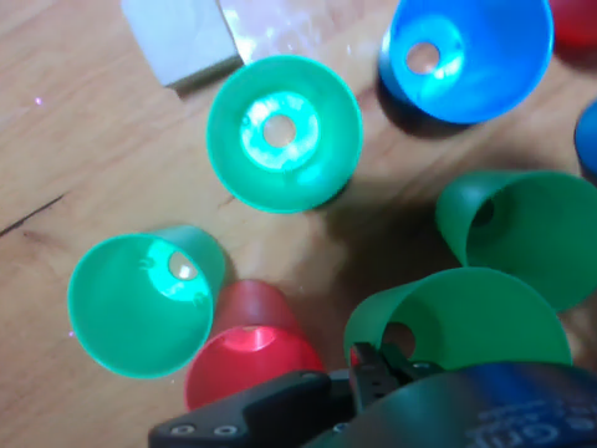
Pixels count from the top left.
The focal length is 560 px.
Query: Say how far the surface at (88,269) is from the surface at (241,386). Give it in mm. Roughly is fine. Write numbers in words.
Result: One hundred twenty-eight millimetres.
Query: Depth-wise, which is further back, the surface at (353,235) or the surface at (88,269)?
Result: The surface at (353,235).
Query: Find out if the surface at (514,242) is farther than 200 millimetres from the camera
Result: Yes.
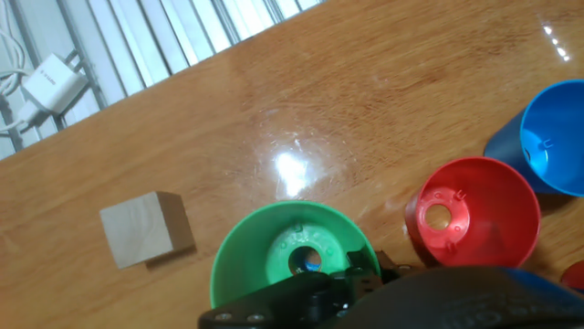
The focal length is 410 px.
Query: Say how far the surface at (489,99) is from the surface at (232,15). Give it in mm. Roughly is fine. Write numbers in words.
Result: Two hundred forty-six millimetres.
Query: Find out if the surface at (197,158) is farther than 500 millimetres from the camera
Result: No.
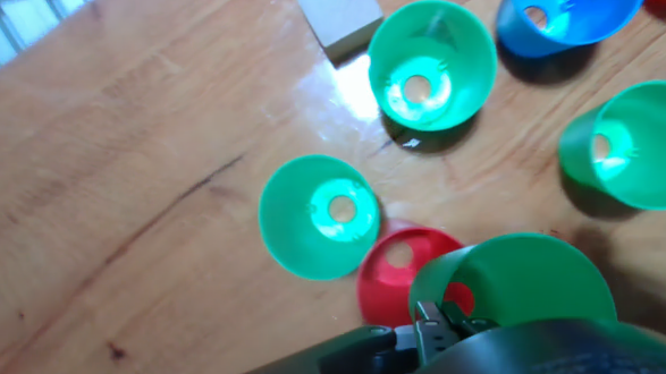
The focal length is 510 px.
Query: Say how far the surface at (328,138) is from the surface at (149,368). Give it in mm. Roughly is fine. Write numbers in words.
Result: Two hundred forty-two millimetres.
Query: Find out if the surface at (278,162) is farther than 770 millimetres from the camera
Result: No.
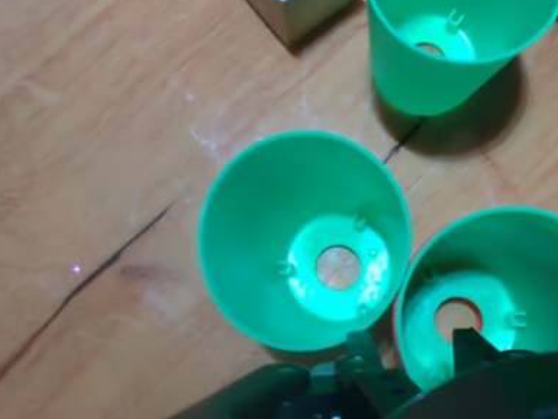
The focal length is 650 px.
Query: Say how far the surface at (109,337) is from the surface at (3,219). Give it in mm. Roughly is fine. Write numbers in words.
Result: Eighty-one millimetres.
Query: Find out if the surface at (109,337) is farther than 130 millimetres from the camera
Result: Yes.
